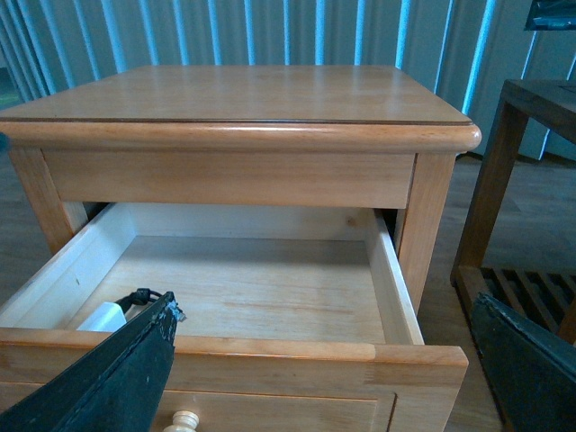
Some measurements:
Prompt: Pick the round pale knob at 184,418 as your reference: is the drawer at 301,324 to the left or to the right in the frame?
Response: right

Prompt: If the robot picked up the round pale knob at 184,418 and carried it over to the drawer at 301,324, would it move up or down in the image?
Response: up

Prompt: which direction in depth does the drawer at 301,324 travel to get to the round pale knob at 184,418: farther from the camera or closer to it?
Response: closer

